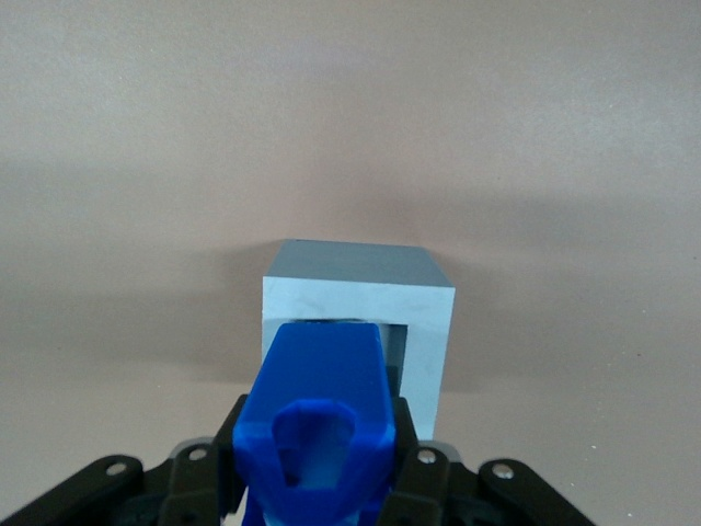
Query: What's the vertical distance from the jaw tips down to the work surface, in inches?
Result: 5.1
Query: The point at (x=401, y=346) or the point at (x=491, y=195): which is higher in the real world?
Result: point at (x=401, y=346)
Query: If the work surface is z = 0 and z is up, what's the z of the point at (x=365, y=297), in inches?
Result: 3.0
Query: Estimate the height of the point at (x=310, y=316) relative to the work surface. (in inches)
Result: 3.1
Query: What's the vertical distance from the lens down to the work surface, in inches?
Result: 10.4
